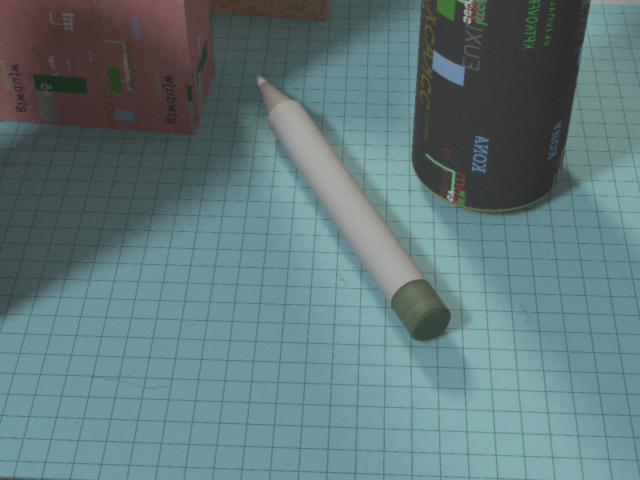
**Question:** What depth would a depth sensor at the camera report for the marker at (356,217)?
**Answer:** 41.9 centimetres

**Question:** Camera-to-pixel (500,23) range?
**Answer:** 38.2 centimetres

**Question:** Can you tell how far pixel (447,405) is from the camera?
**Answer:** 38.0 centimetres

